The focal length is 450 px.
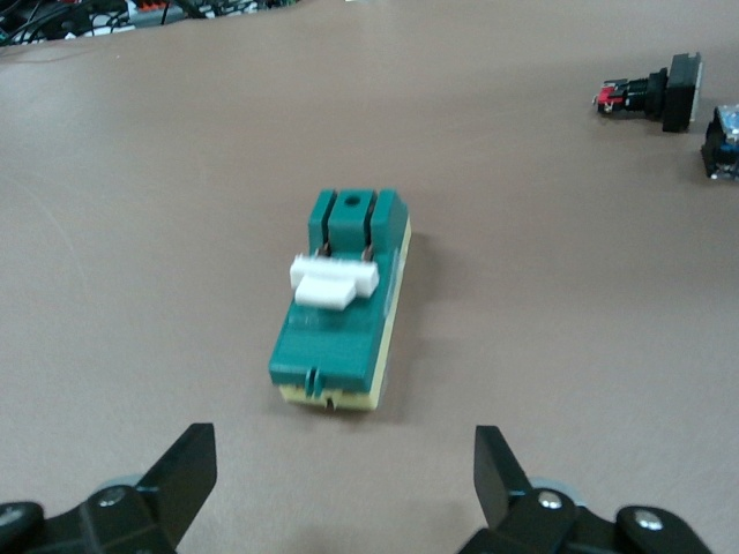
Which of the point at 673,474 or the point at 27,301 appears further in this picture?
the point at 27,301

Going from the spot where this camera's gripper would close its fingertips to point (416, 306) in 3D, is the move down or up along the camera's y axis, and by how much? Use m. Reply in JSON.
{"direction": "up", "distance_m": 0.050}

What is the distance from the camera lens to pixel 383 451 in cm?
18.2

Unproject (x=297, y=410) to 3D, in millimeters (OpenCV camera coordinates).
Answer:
(-34, 58, 201)

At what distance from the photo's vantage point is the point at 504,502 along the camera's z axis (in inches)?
4.58

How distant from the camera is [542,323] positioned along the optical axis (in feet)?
0.699

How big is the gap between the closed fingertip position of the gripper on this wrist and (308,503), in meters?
0.029

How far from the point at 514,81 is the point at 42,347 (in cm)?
40.2

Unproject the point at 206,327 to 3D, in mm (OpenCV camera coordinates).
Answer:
(-92, 25, 245)

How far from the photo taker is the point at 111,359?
23.9cm

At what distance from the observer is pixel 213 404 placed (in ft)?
0.690

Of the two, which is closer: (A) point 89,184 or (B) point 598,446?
(B) point 598,446

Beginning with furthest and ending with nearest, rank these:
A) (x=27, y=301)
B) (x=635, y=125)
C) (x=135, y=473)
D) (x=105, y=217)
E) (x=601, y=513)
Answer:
(x=105, y=217), (x=635, y=125), (x=27, y=301), (x=135, y=473), (x=601, y=513)

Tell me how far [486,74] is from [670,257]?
10.06 inches

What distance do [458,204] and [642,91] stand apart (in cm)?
16.0

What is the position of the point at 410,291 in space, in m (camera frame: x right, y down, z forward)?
(0.020, 0.005, 0.240)

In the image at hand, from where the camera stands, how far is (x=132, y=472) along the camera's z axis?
0.192 meters

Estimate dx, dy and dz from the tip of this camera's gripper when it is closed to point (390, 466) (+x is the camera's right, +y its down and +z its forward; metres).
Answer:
(0.017, 0.011, 0.013)

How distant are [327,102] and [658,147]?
274 mm

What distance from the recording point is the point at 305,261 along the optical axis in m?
0.200

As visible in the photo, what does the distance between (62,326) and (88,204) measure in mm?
136

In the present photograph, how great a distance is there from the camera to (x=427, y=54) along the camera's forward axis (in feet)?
1.507

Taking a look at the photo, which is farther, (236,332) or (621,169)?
(621,169)

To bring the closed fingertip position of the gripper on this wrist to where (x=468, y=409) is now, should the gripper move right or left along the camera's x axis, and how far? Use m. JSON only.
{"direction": "right", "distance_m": 0.051}

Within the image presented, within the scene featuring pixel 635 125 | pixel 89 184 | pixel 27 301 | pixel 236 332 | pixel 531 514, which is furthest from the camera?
pixel 89 184

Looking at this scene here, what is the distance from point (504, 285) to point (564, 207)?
0.075 meters

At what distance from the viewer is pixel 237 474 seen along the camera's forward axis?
0.185 meters
